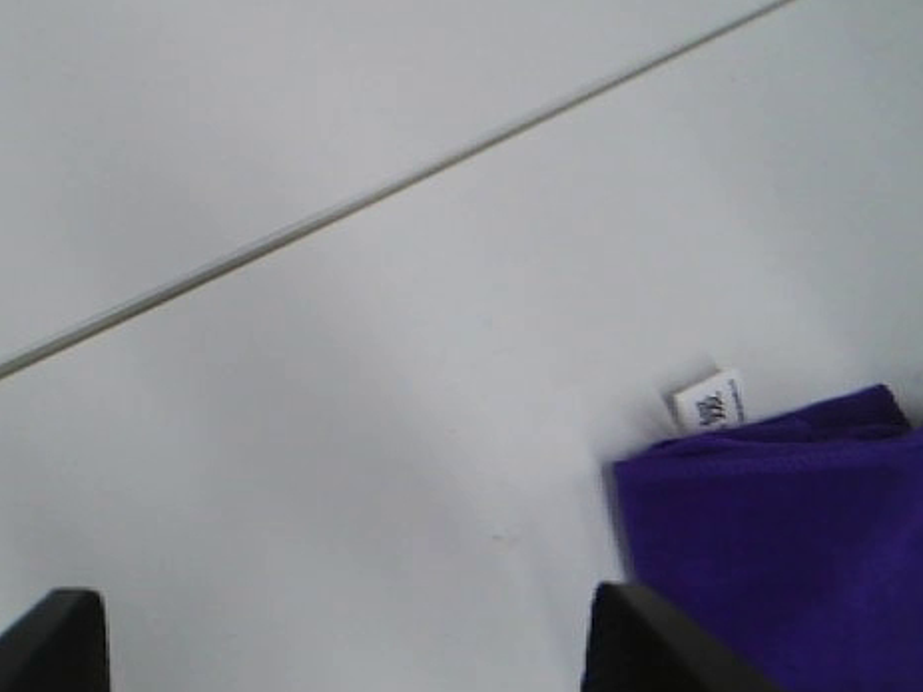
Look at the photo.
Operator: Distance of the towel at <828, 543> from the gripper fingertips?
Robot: 26.9 centimeters.
